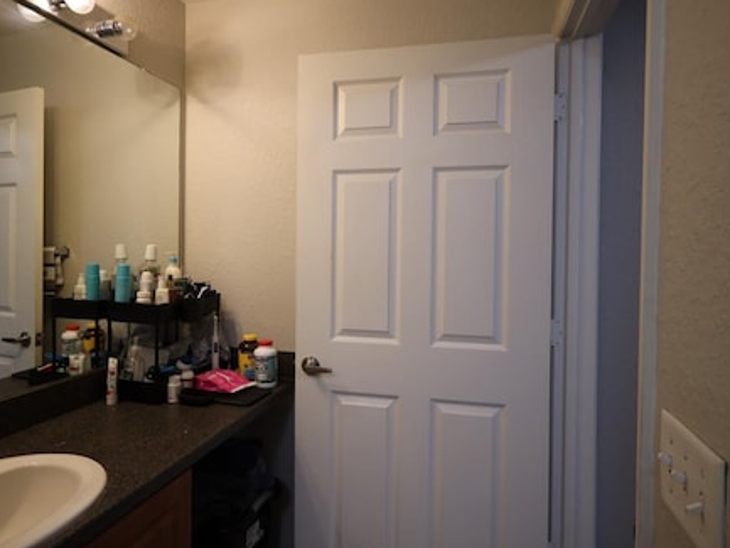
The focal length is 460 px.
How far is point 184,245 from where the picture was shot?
191 centimetres

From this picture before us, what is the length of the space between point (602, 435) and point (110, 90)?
82.0 inches

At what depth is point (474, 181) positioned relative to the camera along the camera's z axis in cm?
154

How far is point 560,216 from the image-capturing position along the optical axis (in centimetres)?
154

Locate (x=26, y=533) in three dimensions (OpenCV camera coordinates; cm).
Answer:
(-62, 47, 81)

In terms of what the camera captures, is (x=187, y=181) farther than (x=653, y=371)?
Yes

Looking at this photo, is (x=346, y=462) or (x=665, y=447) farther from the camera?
(x=346, y=462)

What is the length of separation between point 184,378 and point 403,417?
790 mm

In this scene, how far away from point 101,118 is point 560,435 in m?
1.93

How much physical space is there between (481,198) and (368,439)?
93cm

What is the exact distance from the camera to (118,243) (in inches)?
64.5

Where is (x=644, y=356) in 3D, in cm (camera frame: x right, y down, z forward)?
(39, 12, 68)

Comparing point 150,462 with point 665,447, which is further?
point 150,462

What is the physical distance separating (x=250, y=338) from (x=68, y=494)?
83 centimetres

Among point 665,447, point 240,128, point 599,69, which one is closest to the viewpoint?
point 665,447

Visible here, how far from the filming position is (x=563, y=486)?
62.0 inches

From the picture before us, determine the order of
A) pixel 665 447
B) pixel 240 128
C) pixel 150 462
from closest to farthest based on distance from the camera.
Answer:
pixel 665 447
pixel 150 462
pixel 240 128

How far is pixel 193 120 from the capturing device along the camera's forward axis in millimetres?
1860

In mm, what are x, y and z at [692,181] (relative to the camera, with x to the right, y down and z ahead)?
(383, -111, 563)

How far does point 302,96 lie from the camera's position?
1630 millimetres

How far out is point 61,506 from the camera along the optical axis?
3.05ft

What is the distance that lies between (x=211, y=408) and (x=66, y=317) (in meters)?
0.57

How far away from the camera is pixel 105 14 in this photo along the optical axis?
1444mm
